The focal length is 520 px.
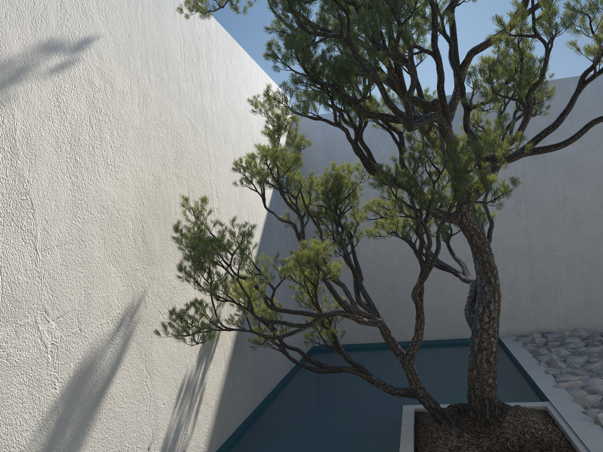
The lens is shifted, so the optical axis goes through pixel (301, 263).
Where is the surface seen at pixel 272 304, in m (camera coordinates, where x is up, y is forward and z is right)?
(-0.21, 2.73, -0.15)

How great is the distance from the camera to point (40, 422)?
6.01ft

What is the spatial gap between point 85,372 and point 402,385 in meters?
3.02

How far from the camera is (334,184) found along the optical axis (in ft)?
12.3

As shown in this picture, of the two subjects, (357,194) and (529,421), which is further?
(357,194)

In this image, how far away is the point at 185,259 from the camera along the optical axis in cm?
245

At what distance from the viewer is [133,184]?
2575mm

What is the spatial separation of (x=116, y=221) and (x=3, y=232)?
682mm

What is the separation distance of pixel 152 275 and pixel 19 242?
36.0 inches

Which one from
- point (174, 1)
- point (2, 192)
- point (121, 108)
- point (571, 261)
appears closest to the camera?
point (2, 192)

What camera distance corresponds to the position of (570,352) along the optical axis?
478 centimetres

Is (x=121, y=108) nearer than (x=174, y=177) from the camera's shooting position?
Yes

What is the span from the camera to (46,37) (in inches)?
80.0

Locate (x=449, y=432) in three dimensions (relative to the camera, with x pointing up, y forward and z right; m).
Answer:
(-1.00, 3.08, 0.87)

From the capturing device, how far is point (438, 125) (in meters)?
2.65

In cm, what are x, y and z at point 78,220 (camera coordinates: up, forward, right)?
(18, 213, -91)

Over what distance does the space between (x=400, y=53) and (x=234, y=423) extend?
8.65 feet

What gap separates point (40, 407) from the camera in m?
1.83

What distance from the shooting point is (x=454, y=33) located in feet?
8.84

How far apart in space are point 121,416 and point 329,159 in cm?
446

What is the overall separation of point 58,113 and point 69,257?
574mm

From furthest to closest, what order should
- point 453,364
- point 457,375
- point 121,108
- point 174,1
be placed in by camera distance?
point 453,364 > point 457,375 > point 174,1 > point 121,108

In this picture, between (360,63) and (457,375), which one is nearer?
(360,63)
